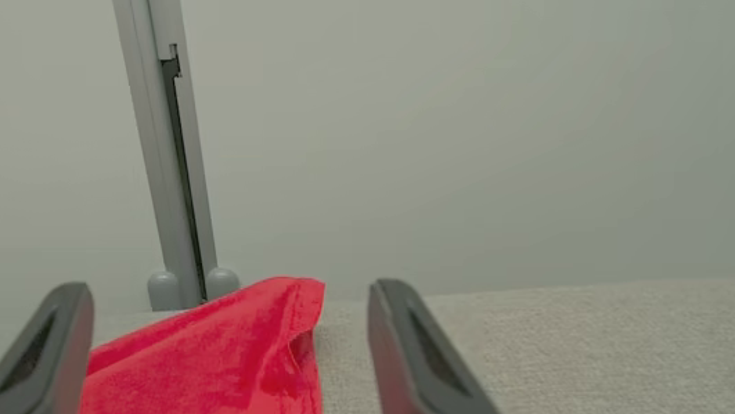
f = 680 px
What's the distance to pixel [25, 231] from the camera position? (in mm) Digits only.
727
distance from camera to pixel [33, 399]? (in mm) Digits only.
75
How far does pixel [67, 356] lie from the point of view of this shot? (in mm) Digits only.
85
Find the distance between pixel [636, 323] and the camera. (in mm) Digits only.
424
How far does pixel [237, 69] lie from the point of view of this shot? (in mm) Digits only.
686
